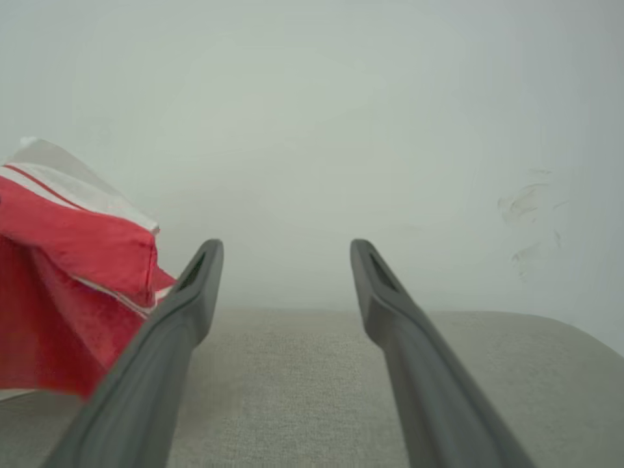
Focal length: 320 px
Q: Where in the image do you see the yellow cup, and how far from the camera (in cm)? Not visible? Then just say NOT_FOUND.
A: NOT_FOUND
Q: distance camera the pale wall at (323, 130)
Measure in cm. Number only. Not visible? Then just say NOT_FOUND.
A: 54.0
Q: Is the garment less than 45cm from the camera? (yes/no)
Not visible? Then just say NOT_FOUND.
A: Yes
